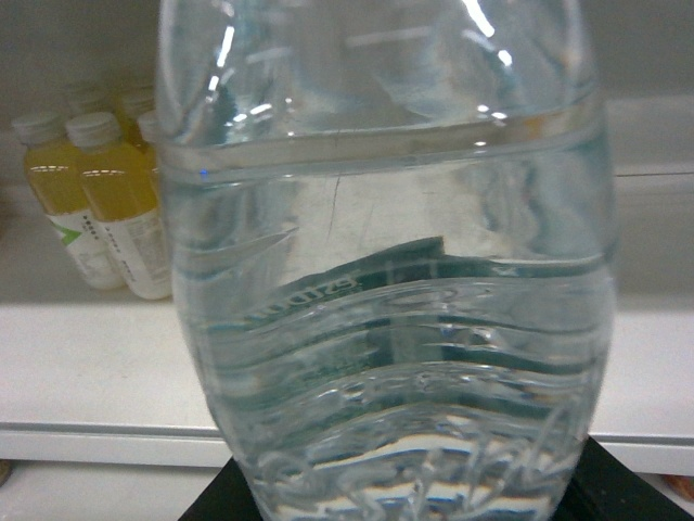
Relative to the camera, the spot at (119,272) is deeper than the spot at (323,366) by 37 cm.
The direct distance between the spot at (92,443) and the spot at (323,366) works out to 35 cm.
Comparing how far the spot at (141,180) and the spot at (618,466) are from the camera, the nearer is the spot at (618,466).
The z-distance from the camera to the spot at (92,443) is 34 cm.
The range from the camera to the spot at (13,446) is 35 cm.
